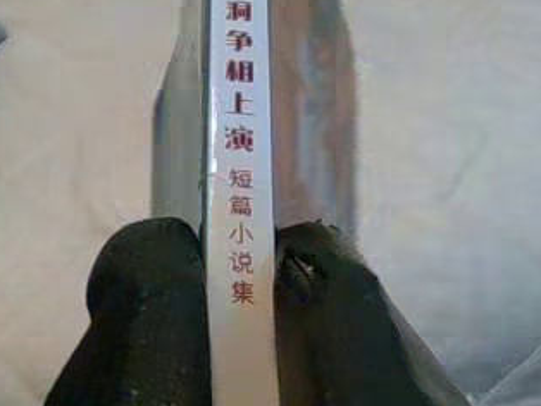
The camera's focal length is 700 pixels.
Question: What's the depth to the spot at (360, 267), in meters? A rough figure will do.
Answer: Approximately 0.08 meters

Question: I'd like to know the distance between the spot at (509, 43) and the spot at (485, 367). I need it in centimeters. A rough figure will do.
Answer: Approximately 30 centimeters

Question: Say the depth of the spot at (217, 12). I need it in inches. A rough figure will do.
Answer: Approximately 4 inches

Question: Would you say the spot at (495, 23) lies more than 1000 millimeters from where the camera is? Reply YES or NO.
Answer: NO

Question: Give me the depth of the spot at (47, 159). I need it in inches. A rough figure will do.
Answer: Approximately 20 inches

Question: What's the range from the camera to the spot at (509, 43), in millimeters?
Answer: Approximately 615 millimeters

